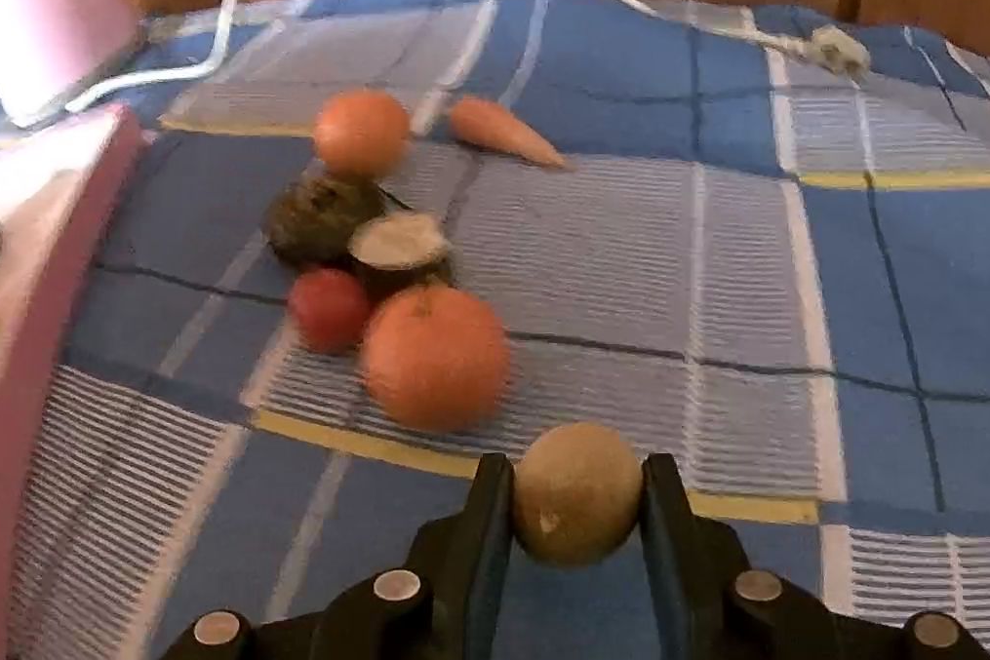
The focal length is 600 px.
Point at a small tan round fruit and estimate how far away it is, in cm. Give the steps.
Location: (579, 489)
Opposite edges: (513, 494), (641, 494)
Span in pixels = 641 − 513 = 128 px
Physical span ≈ 2.3 cm
Depth = focal length × physical span ÷ span in pixels = 600 × 2.3 ÷ 128 = 10.8 cm
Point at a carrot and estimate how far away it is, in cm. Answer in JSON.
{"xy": [503, 129], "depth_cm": 24.2}
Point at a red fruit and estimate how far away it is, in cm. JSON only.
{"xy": [328, 309], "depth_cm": 16.4}
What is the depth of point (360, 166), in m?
0.221
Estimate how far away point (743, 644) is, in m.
0.067
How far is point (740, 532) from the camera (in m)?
0.137
